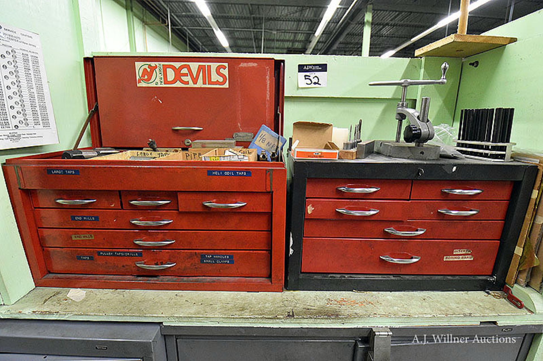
Estimate the camera's range to the red tool chest at (161, 192). [millimetres]
Answer:
757 mm
Now determine: the small wooden block at (462, 45) or the black rod bundle, which is farther from the camera?
Answer:
the small wooden block
Could you estimate how far the tool chest lid is from the camera in millimetres?
Answer:
1001 mm
Estimate the camera's range to the cardboard box at (212, 153). [millimetres]
Answer:
873 mm
How far apart are the small wooden block at (462, 45) and the black rod bundle at (485, 130) in real space, point to point in millimetres?
Answer:
365 mm
What's the z-distance of the blue tag at (120, 253) from the camera in millimetres?
Answer:
795 mm
How far is the surface at (21, 45) from where the picture was taken in millimetres?
Answer:
767 mm
what is distance of the surface at (33, 310) to the camera
[millimetres]
Answer:
729 mm
